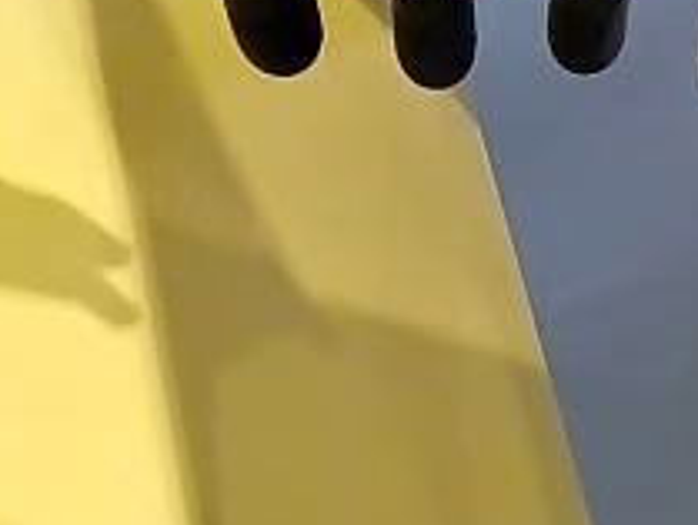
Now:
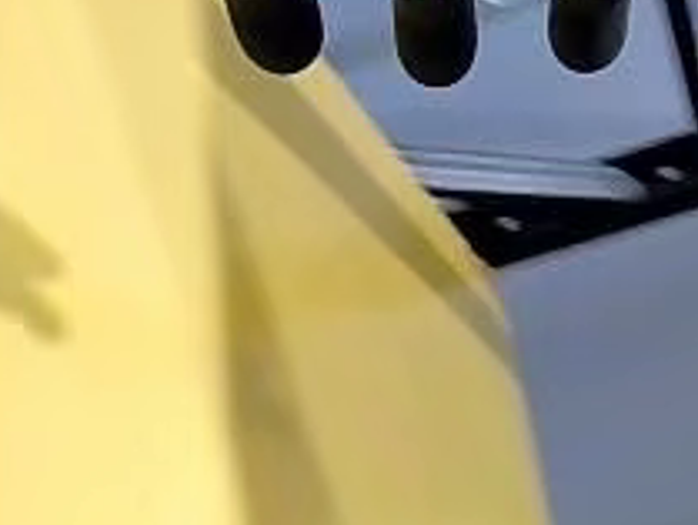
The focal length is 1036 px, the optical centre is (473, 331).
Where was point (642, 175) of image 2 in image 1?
out of view
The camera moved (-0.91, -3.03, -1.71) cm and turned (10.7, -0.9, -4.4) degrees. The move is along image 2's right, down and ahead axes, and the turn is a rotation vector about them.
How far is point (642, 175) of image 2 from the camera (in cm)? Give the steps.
Match in image 1: out of view, so can't triangulate
Estimated depth ≈ 60.0 cm
